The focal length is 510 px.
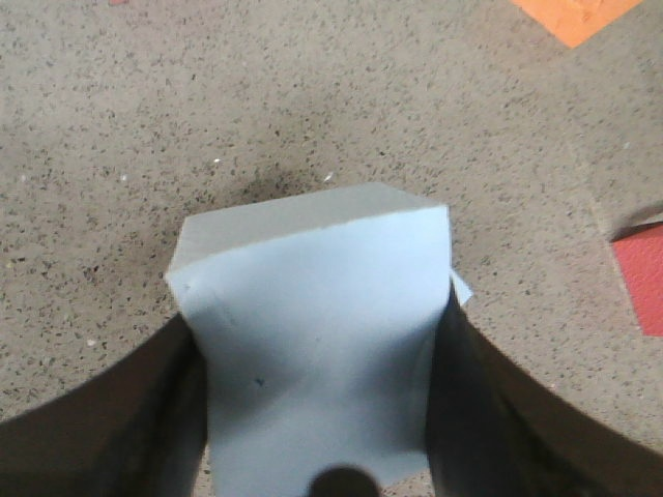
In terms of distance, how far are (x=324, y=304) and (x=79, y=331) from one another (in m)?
0.19

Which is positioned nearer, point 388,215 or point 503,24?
point 388,215

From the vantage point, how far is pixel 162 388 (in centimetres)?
8.2

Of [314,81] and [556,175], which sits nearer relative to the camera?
[314,81]

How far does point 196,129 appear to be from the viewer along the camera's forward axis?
27.0 cm

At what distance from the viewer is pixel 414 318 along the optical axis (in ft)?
0.36

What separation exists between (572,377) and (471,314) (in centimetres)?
7.2

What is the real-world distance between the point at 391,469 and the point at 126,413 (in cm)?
6.9

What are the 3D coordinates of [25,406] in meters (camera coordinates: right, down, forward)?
(-0.142, 0.083, 0.236)

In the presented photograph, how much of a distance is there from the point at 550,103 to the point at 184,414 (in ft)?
1.00

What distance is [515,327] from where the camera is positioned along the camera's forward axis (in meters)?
0.30

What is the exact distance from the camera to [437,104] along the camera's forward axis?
305 mm

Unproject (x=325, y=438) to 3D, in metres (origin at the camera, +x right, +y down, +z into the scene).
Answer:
(-0.001, 0.047, 0.112)

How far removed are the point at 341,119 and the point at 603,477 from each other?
248 mm

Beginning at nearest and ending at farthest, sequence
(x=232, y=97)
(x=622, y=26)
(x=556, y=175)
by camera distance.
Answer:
(x=232, y=97) < (x=556, y=175) < (x=622, y=26)

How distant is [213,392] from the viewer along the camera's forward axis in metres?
0.10

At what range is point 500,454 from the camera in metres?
0.08

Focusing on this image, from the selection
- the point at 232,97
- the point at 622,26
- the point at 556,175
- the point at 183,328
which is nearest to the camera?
the point at 183,328

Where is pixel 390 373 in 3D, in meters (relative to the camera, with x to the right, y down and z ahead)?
(0.013, 0.032, 0.111)

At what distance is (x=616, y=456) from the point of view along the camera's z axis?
0.217 feet

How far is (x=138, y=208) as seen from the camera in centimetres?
25.8

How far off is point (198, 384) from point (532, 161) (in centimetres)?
27.2

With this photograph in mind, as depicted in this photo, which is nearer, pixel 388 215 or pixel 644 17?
pixel 388 215
